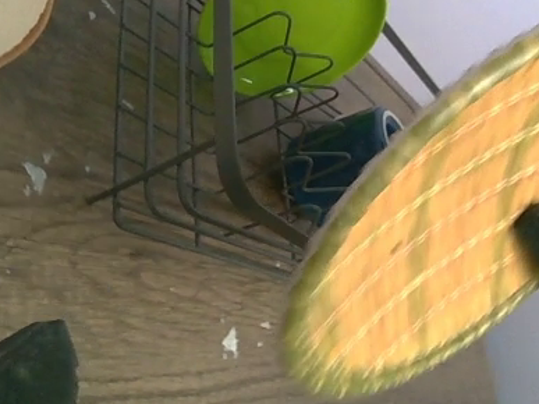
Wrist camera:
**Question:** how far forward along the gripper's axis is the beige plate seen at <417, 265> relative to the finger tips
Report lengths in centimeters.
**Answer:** 9.4

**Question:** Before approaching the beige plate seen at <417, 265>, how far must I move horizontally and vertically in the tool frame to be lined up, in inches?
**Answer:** 1.5 to the right and 2.0 down

